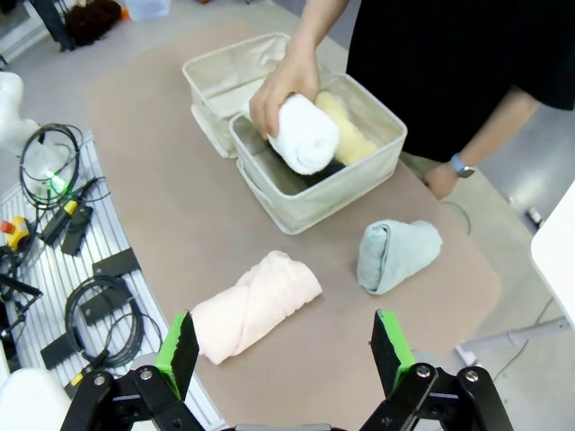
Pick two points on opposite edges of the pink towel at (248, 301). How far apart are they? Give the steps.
Real size ~ 9.2 cm
Edges: (236, 285), (269, 330)
Size in pixels = sqrt((269 - 236)**2 + (330 - 285)**2) = 56 px
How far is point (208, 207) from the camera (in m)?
0.660
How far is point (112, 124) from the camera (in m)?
0.773
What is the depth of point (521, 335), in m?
0.856
